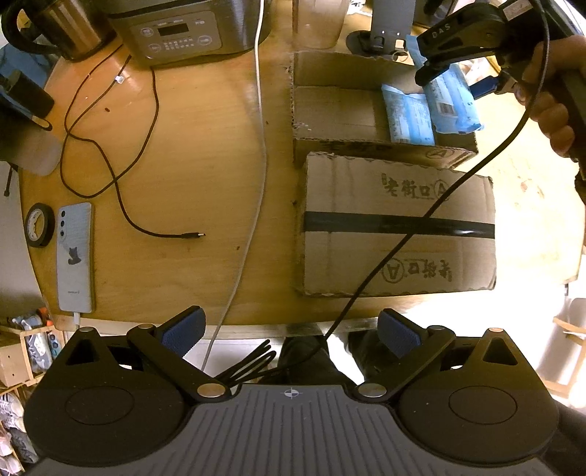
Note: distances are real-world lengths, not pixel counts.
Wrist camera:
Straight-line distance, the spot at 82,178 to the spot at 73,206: 5 cm.
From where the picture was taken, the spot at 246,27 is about 26 cm away.
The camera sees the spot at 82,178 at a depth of 31 cm.
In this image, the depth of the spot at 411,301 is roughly 32 cm.
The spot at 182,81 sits 33 cm from the camera.
